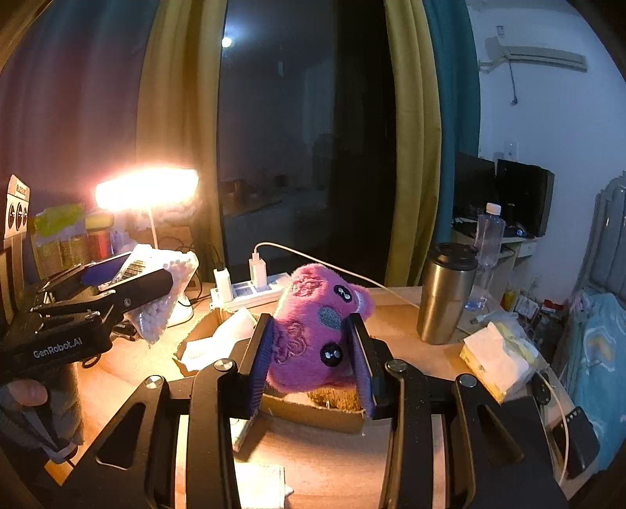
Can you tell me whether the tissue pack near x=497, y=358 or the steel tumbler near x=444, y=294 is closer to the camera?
Pretty sure it's the tissue pack.
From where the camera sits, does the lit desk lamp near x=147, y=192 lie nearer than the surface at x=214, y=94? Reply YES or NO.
YES
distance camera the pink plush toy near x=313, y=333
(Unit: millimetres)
Depth: 107 mm.
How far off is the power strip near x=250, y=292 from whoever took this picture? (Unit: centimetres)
Somewhere near 49.6 cm.
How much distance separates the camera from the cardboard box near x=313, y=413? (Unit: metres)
I'd estimate 0.215 m.
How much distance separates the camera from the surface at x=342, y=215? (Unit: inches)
Maybe 37.6 in.
